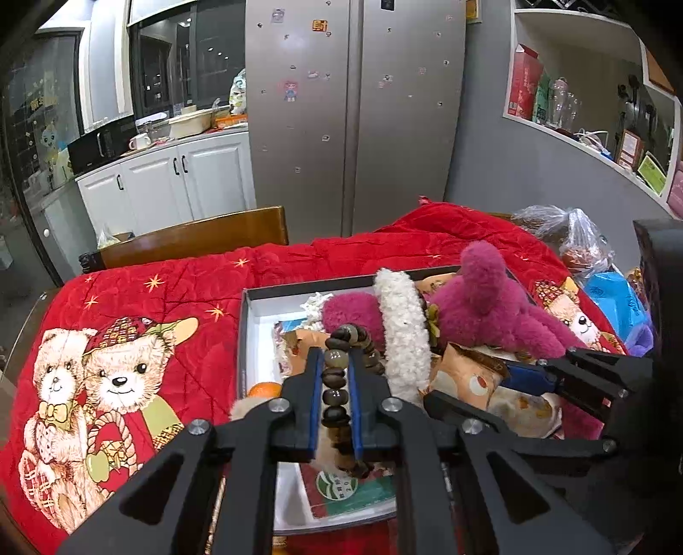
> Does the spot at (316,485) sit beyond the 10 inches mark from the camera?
No
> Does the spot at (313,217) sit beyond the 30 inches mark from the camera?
Yes
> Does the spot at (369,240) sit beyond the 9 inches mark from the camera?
Yes
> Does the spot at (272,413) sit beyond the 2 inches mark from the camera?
Yes
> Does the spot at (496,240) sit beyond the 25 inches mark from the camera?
No
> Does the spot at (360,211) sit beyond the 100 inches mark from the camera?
No
